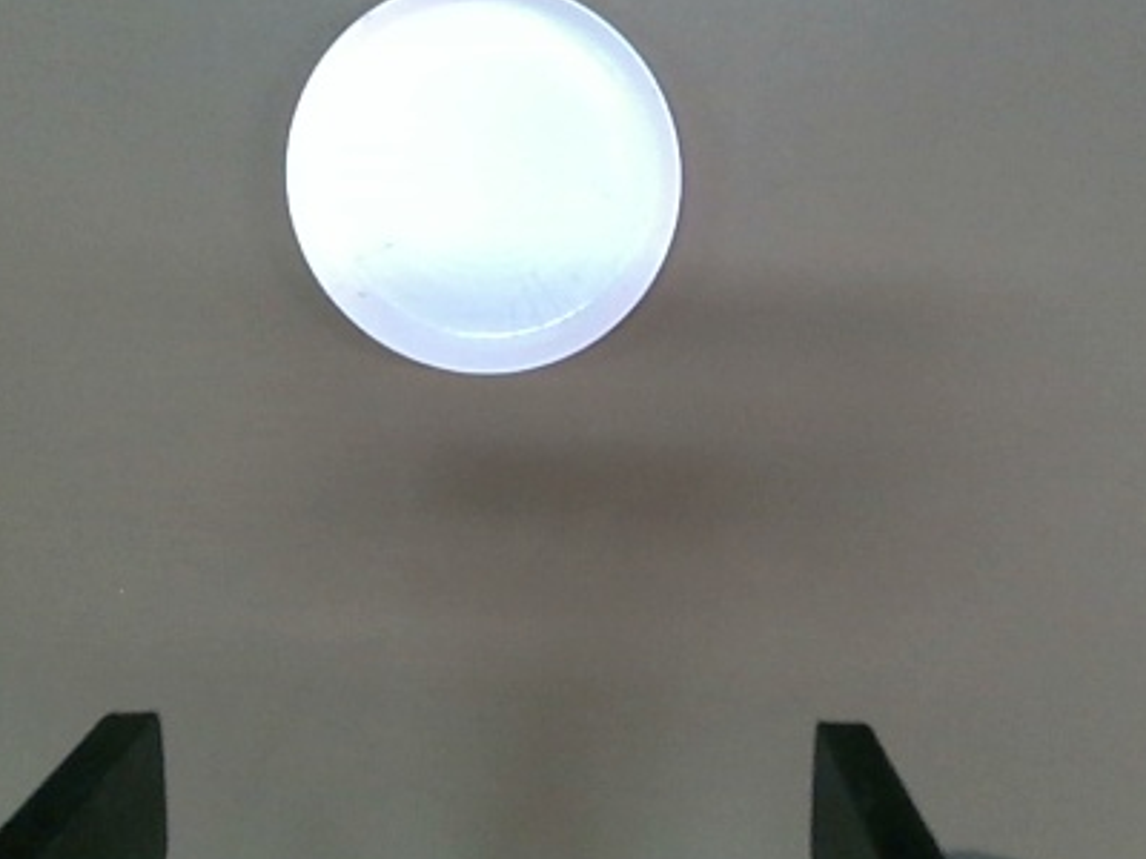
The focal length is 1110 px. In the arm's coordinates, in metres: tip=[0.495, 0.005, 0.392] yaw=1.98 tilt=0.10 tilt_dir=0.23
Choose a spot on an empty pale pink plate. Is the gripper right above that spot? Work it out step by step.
Empty pale pink plate: at (482, 176)
Spot straight below the gripper: (555, 297)
Error right in the image: about -0.034 m
Error up in the image: about 0.058 m
Image right, in the arm's axes = (cos(yaw), sin(yaw)) = (cos(1.98), sin(1.98)) = (-0.398, 0.917)
Image up, in the arm's axes = (-sin(yaw), cos(yaw)) = (-0.917, -0.398)
Move = error right * image right + error up * image up = -0.034 * (-0.398, 0.917) + 0.058 * (-0.917, -0.398) = (-0.040, -0.054) m
Target = tip + move = (0.495, 0.005) + (-0.040, -0.054) = (0.455, -0.049) m
Length of the move = sqrt((-0.040)^2 + (-0.054)^2) = 0.067 m
Lined up (within 0.02 m)? 0.067 >= 0.02, so no
